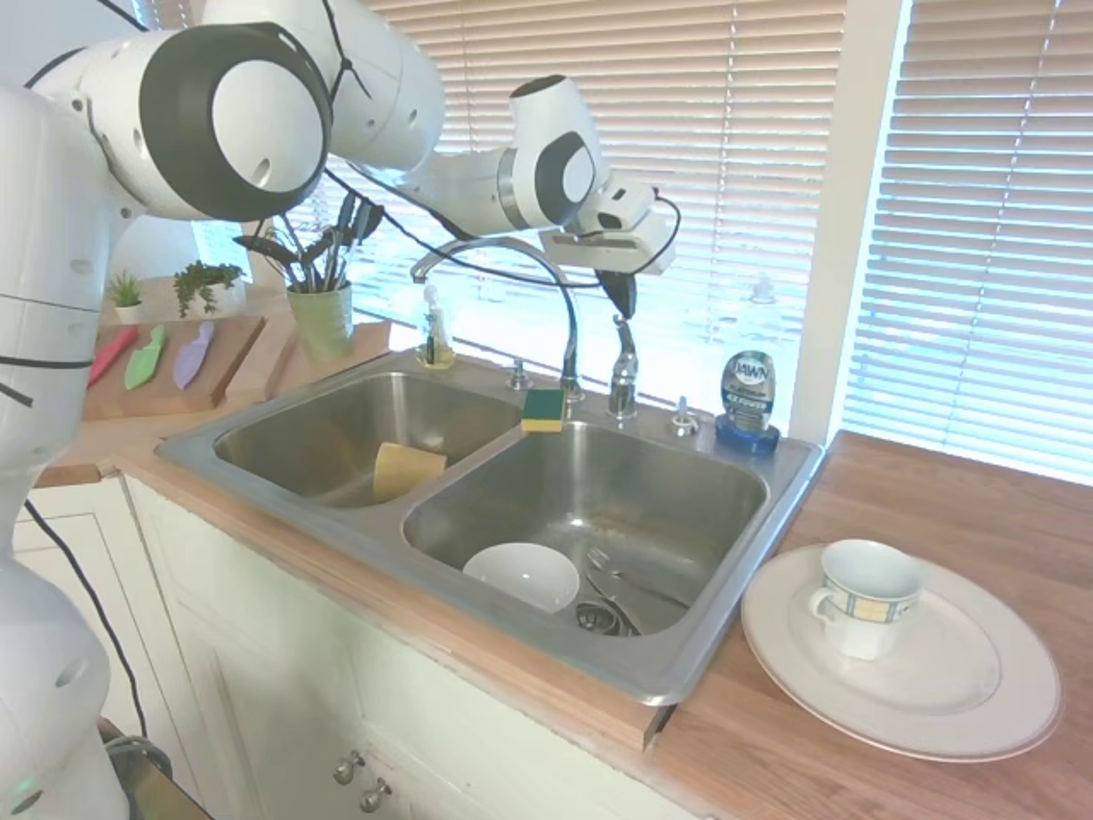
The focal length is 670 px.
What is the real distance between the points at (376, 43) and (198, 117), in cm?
18.3
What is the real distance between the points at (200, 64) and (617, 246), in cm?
57.0
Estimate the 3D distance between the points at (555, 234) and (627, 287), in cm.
12.1
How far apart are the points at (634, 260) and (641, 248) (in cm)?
2.9
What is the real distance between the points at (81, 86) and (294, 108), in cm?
12.3
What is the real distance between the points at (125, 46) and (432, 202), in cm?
37.0
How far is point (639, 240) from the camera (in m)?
0.798
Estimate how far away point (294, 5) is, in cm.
43.3
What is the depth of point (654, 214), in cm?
80.8
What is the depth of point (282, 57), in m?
0.379
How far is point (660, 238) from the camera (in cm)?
81.0
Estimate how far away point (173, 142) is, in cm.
35.0
